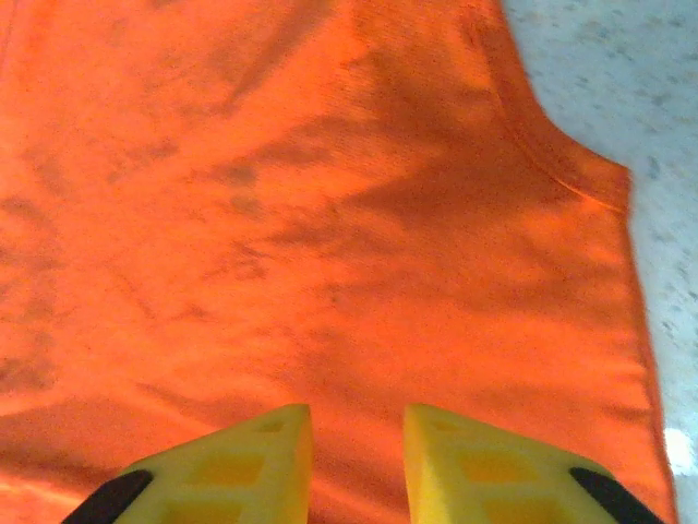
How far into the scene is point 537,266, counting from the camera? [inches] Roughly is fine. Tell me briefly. 7 inches, roughly.
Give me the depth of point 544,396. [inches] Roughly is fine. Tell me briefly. 7 inches from the camera.
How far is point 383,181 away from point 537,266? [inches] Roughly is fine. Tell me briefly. Best guess: 3 inches.
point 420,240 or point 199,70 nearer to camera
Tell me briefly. Going with point 420,240.
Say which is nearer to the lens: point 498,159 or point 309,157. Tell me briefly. It looks like point 498,159 is nearer.
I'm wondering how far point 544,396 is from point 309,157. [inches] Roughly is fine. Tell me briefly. Estimated: 6 inches.
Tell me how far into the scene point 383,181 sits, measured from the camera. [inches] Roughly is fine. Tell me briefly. Close to 7 inches.
